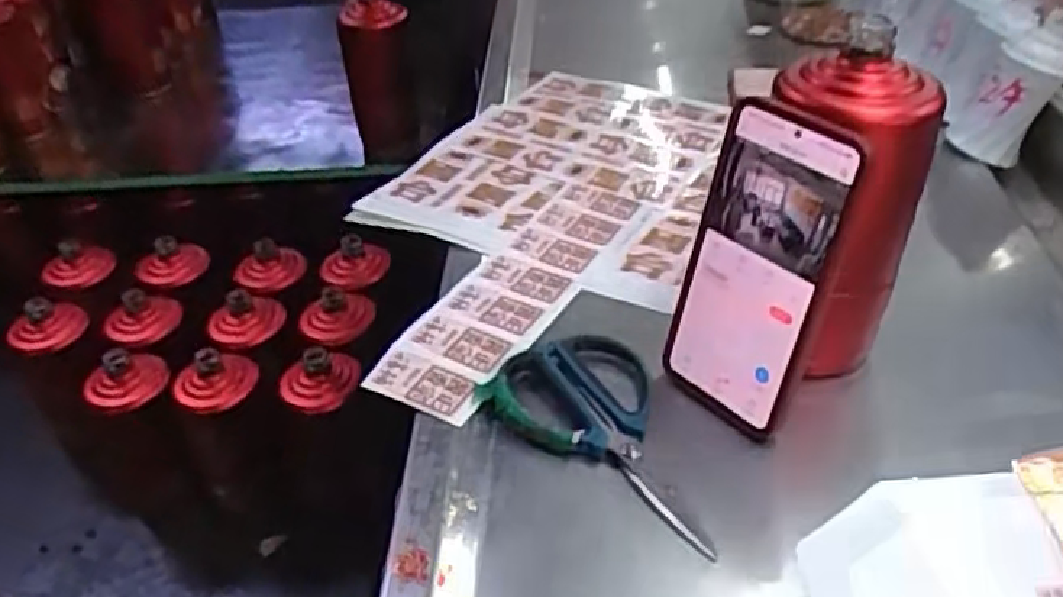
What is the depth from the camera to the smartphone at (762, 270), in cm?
49.1
